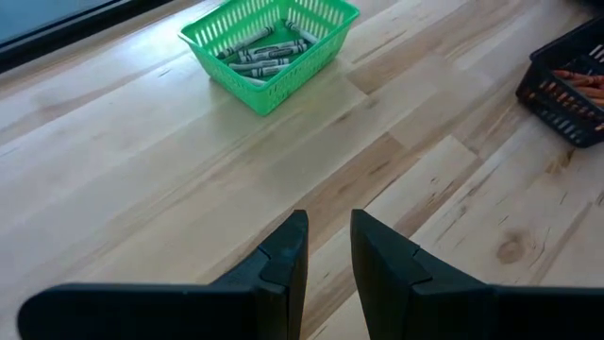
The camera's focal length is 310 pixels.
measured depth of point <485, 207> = 11.0 inches
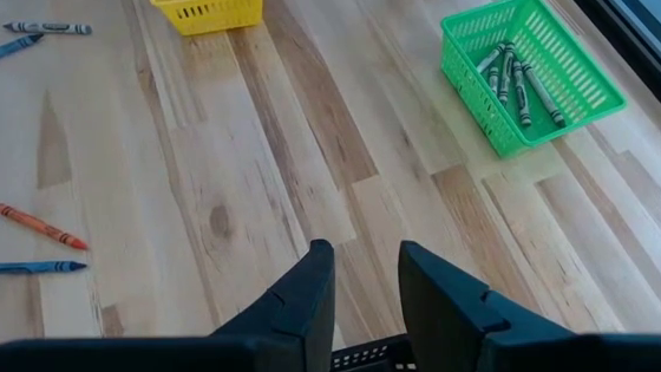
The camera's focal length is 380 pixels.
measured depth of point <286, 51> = 16.6 inches
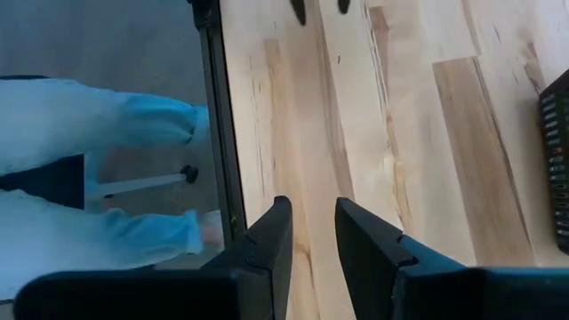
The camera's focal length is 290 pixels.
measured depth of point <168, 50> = 42.2 inches
